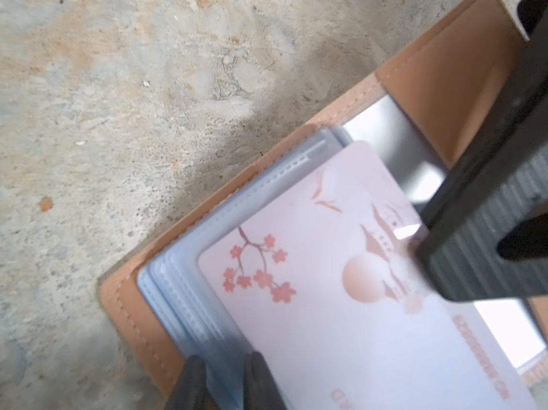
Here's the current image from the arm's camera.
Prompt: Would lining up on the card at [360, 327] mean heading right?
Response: yes

